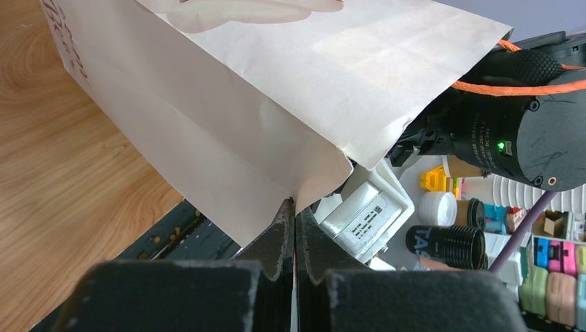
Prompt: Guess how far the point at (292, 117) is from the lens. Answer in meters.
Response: The point at (292, 117) sits about 0.12 m away.

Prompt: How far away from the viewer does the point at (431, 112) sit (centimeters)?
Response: It's roughly 19 cm from the lens.

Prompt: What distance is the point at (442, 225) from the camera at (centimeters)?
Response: Approximately 69 cm.

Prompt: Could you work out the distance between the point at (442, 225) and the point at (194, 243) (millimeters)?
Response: Somewhere around 580 mm.

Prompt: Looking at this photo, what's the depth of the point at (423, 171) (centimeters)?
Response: 74 cm from the camera.

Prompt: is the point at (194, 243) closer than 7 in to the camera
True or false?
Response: False

